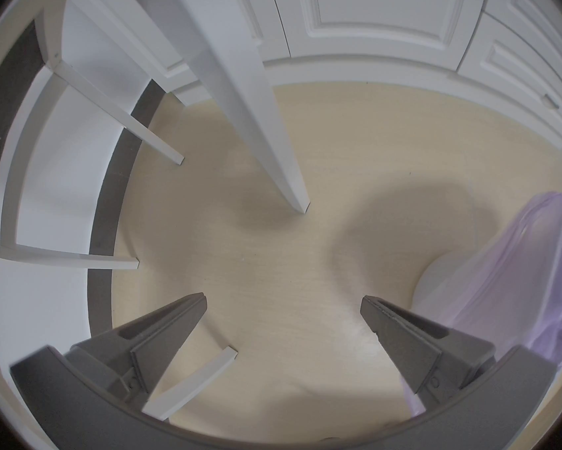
- What is the distance between the camera and the spot at pixel (337, 132)?
- Roughly 32.5 centimetres.
- How far back from the lens is the spot at pixel (245, 107)?
- Its depth is about 8.1 centimetres.
- is the spot at pixel (300, 365) nearer to camera compared to the spot at pixel (360, 132)
Yes or no?
- yes
- what depth is the spot at pixel (335, 154) at
- 31.8 centimetres from the camera.
- Which sits closer to the camera, the spot at pixel (252, 372) or the spot at pixel (388, 336), in this frame?
- Going with the spot at pixel (388, 336).
